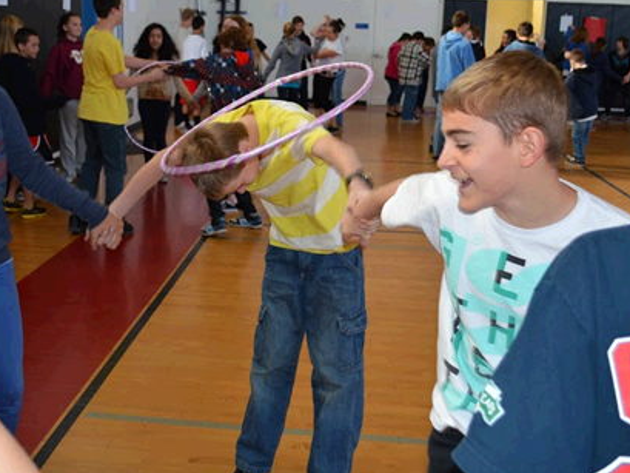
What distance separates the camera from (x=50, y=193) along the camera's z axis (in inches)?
132

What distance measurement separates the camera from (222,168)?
9.80 feet

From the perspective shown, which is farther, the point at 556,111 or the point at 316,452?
the point at 316,452

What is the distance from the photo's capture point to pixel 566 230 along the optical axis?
2014 millimetres

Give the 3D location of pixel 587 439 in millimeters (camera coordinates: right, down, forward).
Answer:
(310, 232, 1007)

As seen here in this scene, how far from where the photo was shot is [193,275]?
649 centimetres

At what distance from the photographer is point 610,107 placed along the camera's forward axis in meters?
19.7

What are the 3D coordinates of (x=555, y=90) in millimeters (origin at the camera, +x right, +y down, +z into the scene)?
(557, -341, 2039)

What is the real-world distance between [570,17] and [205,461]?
58.1ft

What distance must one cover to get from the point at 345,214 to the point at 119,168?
495 centimetres

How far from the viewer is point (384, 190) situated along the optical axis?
2542 mm

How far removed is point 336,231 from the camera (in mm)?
3158

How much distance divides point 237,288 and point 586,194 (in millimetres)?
4316

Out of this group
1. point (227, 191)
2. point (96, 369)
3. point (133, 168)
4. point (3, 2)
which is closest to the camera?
point (227, 191)

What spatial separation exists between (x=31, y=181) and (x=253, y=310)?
105 inches

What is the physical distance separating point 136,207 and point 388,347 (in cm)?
428

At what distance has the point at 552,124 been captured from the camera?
202 cm

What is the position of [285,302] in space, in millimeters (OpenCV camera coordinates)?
(-113, 255, 3294)

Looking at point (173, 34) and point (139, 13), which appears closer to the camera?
point (139, 13)

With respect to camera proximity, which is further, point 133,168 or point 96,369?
point 133,168

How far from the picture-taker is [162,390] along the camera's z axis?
446 cm

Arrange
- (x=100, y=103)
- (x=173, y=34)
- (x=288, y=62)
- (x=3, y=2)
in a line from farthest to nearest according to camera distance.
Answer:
(x=173, y=34) → (x=288, y=62) → (x=3, y=2) → (x=100, y=103)

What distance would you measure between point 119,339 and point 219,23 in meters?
15.8
